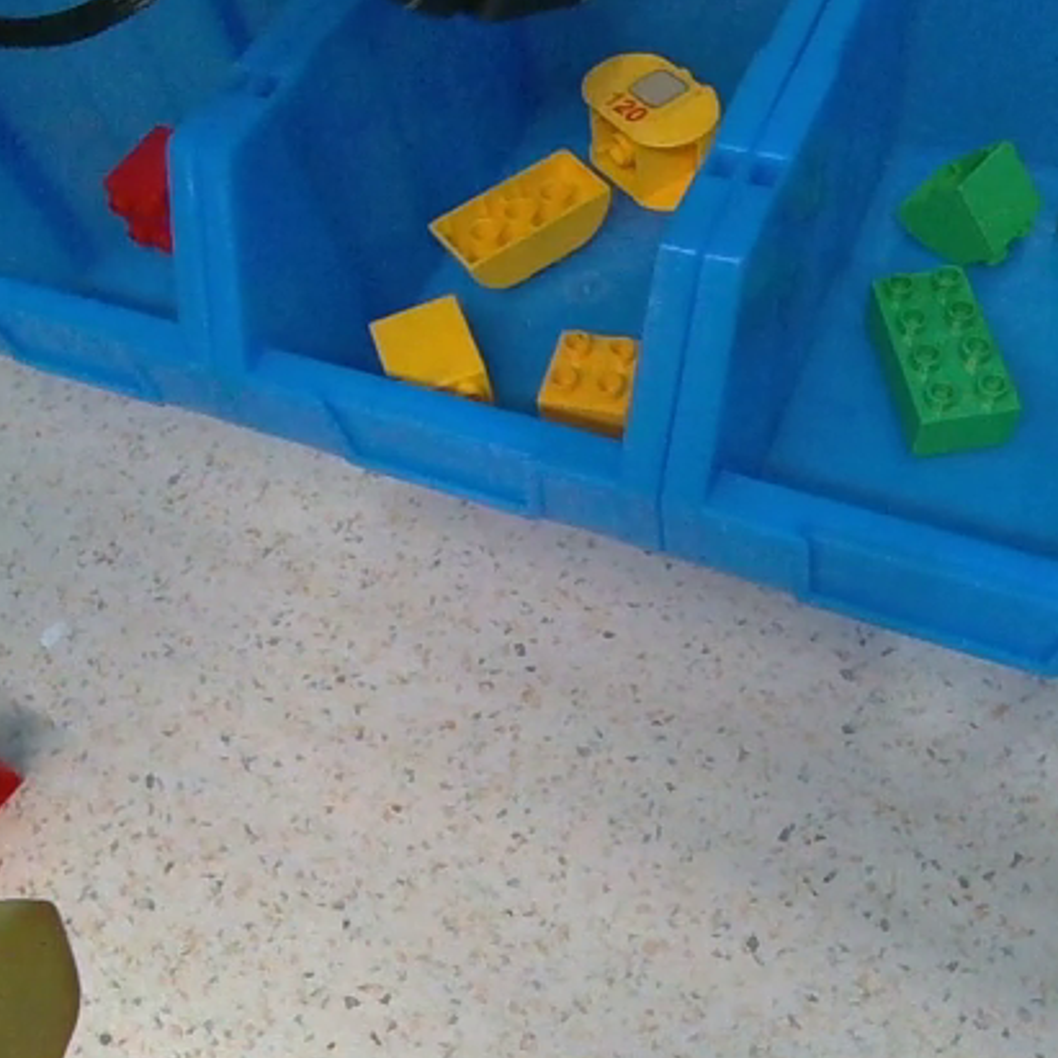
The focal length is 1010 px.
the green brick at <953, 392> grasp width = 35 mm
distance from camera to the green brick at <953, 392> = 313 mm
